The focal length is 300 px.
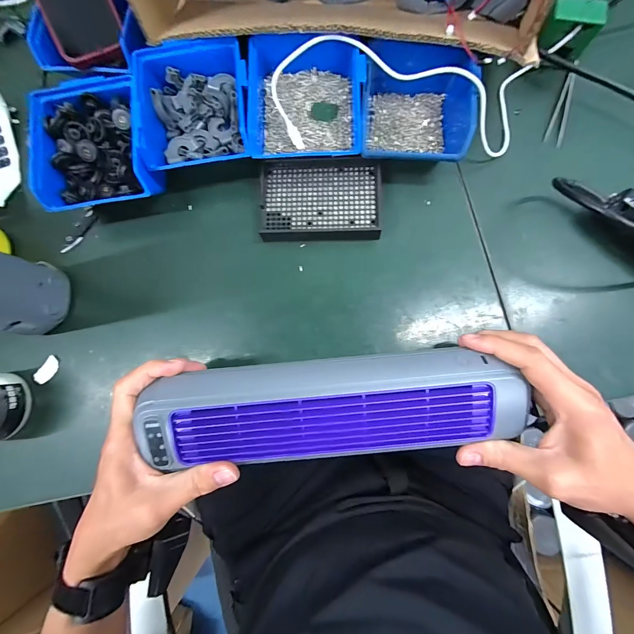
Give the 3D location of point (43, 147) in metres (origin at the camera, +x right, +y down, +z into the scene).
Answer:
(-0.299, -0.186, 0.328)

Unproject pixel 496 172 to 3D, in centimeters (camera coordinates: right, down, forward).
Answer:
(21.0, -16.9, 35.0)

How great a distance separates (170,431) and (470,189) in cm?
39.2

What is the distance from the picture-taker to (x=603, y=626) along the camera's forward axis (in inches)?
13.23

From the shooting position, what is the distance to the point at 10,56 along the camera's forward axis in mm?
444

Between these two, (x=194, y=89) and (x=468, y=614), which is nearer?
(x=468, y=614)

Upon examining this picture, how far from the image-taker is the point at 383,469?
1.301 ft

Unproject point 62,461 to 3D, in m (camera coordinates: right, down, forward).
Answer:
(-0.427, 0.243, 0.503)

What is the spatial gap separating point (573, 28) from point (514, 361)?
392mm

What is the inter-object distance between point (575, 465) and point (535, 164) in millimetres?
325

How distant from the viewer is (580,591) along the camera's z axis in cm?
34.4

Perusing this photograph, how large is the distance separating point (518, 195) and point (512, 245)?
0.06m

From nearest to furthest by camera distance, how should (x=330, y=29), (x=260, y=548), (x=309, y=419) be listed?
(x=309, y=419), (x=330, y=29), (x=260, y=548)

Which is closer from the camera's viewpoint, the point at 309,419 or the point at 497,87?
the point at 309,419

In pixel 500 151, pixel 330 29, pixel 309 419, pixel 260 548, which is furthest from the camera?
pixel 260 548

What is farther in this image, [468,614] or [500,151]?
[500,151]

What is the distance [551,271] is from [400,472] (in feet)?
0.99

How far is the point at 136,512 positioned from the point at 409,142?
44.3 cm

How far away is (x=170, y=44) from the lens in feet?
1.09

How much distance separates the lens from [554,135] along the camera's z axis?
35.1 cm

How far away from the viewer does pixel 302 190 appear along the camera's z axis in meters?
0.35

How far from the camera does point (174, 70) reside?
34.1 cm

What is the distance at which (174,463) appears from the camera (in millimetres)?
239
